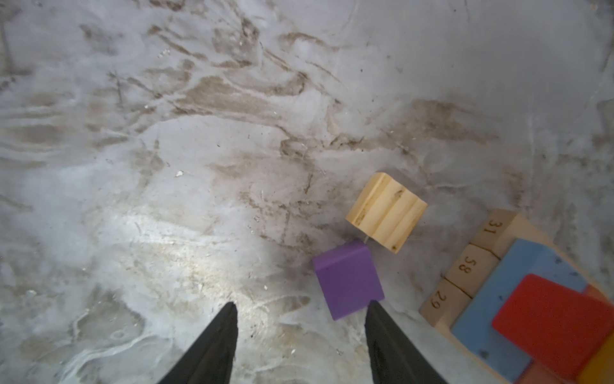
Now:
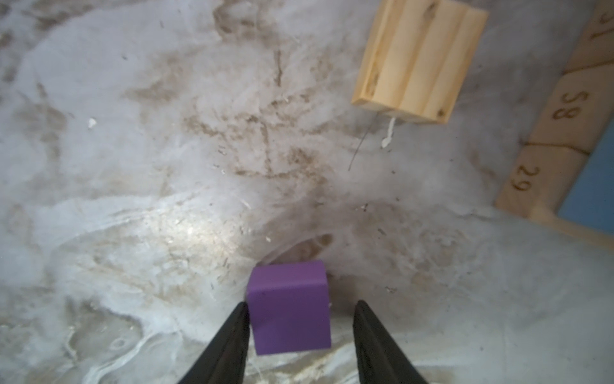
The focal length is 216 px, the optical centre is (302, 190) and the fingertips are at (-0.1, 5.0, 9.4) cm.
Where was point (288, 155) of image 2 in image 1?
[298, 236]
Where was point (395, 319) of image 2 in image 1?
[336, 377]
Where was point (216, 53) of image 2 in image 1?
[274, 162]
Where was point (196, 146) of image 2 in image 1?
[241, 210]
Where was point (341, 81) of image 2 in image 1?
[343, 203]
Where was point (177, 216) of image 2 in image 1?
[209, 251]
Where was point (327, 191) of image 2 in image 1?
[315, 267]
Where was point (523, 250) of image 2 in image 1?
[433, 350]
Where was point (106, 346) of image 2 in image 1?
[107, 334]
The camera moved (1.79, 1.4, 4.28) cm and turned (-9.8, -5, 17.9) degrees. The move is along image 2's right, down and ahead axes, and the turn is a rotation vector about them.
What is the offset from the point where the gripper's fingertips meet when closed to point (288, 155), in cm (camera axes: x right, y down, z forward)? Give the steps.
In image 1: (298, 236)
Lens distortion: small, but non-square pixels can throw off triangulation
Estimated depth ≈ 8.3 cm
Right of the camera = (x - centre x) · depth / focal length = (288 - 302) · 8.3 / 216 = -0.5 cm
Down from the camera = (y - centre y) · depth / focal length = (155 - 190) · 8.3 / 216 = -1.3 cm
Offset = (right, down, depth) - fingertips = (-0.5, -1.3, 8.3) - (-0.1, 5.0, 9.4) = (-0.4, -6.3, -1.1) cm
Between the fingers? no
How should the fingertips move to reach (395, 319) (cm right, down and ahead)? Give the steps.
In image 1: (336, 377)
Lens distortion: small, but non-square pixels can throw off triangulation
Estimated depth ≈ 10.0 cm
Right of the camera ≈ 4.3 cm
Down from the camera ≈ 5.6 cm
Offset = (right, down, depth) - fingertips = (4.3, 5.6, 10.0) - (-0.1, 5.0, 9.4) = (4.4, 0.6, 0.6) cm
Between the fingers? maybe
